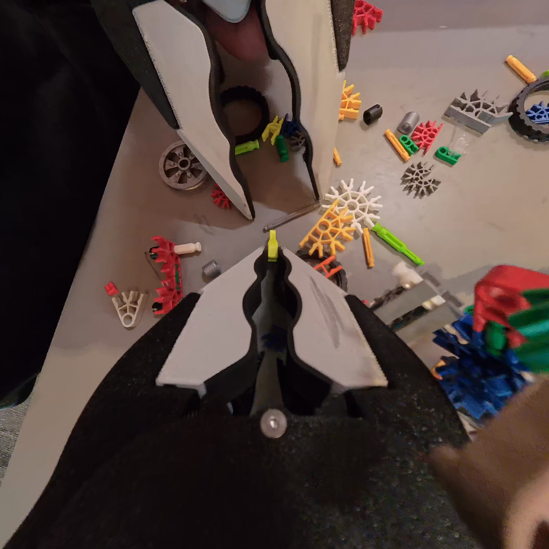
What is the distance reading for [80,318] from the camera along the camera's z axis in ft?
0.54

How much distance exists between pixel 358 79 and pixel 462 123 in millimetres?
78

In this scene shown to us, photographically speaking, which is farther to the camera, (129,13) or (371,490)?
(129,13)

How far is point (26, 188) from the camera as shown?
140mm

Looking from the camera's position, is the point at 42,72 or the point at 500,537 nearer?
the point at 500,537

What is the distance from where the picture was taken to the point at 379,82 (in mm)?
168

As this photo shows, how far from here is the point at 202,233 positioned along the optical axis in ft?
0.55

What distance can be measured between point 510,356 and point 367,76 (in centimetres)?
19.7

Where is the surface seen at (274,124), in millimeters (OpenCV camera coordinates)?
(0, -107, 167)

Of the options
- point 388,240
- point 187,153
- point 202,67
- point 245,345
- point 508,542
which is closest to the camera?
point 508,542

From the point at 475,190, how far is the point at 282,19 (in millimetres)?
146

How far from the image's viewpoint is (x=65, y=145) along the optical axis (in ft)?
0.52

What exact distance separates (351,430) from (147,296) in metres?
0.15

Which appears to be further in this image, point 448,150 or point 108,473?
point 448,150

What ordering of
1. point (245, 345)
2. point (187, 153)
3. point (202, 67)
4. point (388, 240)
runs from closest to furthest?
point (245, 345) → point (202, 67) → point (388, 240) → point (187, 153)

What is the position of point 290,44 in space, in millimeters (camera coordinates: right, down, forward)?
(7, -97, 98)

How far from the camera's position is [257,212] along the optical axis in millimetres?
164

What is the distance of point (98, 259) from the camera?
0.561ft

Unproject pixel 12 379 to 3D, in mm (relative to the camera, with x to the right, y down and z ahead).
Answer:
(-183, 74, 164)

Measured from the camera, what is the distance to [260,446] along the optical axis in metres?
0.05

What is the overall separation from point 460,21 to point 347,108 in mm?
107

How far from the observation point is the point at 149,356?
0.07 meters

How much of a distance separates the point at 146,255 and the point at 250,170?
0.319 ft
